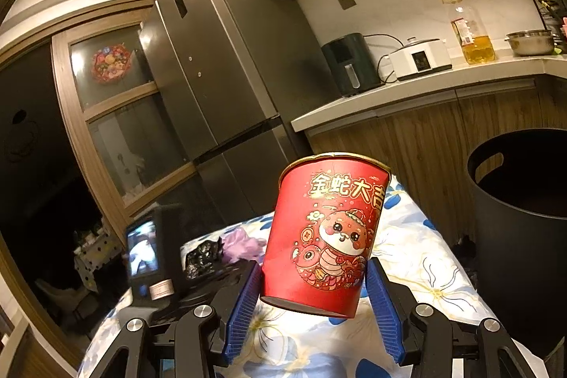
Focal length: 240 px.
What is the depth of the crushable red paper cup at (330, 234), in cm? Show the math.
Physical size: about 5.5 cm
Edges: (273, 219), (372, 245)
Size in the image = sqrt((372 - 273)^2 + (245 - 219)^2) = 102 px
Distance = focal length * physical size / size in the image = 240 * 5.5 / 102 = 12.9 cm
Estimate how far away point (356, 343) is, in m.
0.189
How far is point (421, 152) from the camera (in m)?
0.775
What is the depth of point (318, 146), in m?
0.981
